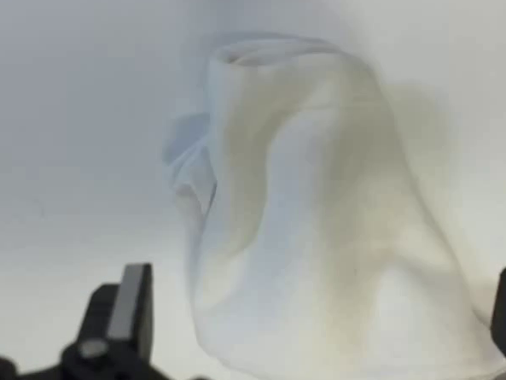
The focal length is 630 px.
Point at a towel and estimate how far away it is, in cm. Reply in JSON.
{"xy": [334, 306], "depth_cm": 28.3}
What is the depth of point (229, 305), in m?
0.30
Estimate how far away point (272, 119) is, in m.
0.27
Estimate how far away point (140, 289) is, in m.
0.14
